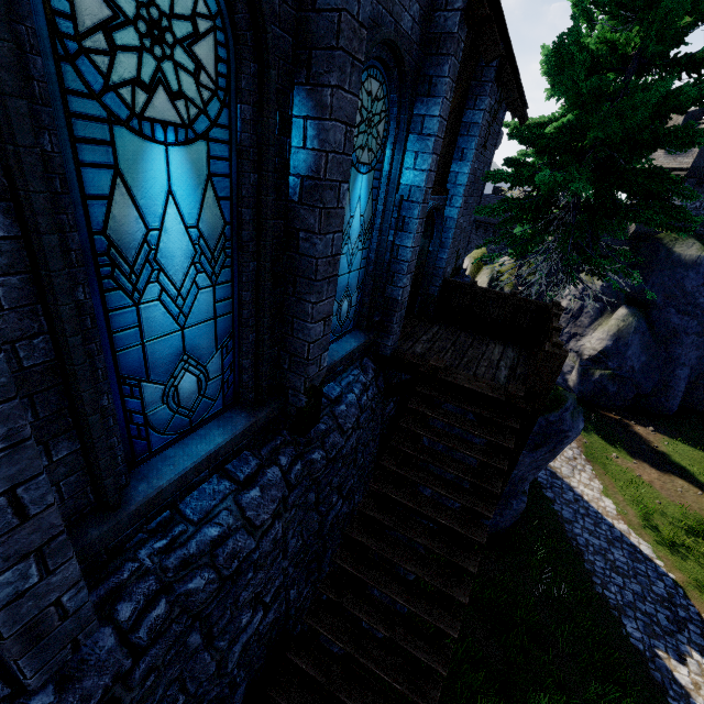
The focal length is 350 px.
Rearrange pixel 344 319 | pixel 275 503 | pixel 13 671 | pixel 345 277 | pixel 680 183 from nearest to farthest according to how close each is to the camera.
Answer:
1. pixel 13 671
2. pixel 275 503
3. pixel 345 277
4. pixel 344 319
5. pixel 680 183

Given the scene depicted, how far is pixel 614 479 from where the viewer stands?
661 inches

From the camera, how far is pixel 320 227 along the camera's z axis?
3492 mm

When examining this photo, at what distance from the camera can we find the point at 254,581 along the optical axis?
13.7 feet

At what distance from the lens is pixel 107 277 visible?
2.33 m

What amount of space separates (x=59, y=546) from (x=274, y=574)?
3.17 m

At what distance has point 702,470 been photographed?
59.1 feet

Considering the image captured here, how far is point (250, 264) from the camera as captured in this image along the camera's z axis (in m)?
3.36

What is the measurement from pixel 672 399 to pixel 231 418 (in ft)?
94.4

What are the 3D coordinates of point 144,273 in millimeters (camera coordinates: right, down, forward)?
(-1500, -569, 2547)

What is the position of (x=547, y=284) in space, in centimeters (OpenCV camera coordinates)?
(578, -200, 1041)

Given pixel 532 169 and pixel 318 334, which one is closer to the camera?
pixel 318 334

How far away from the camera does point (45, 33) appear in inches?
67.3

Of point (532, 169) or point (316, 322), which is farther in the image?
point (532, 169)

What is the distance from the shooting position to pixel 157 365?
291 cm

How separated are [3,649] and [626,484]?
21311 millimetres

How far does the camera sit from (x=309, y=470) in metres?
4.96

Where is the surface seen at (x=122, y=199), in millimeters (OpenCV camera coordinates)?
(-1470, -976, 2256)

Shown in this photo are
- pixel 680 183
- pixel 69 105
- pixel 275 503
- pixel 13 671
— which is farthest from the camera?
pixel 680 183

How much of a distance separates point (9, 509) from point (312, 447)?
11.5ft

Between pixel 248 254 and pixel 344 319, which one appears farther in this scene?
pixel 344 319

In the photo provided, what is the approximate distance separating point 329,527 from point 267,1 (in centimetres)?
641

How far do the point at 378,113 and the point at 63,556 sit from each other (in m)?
5.51
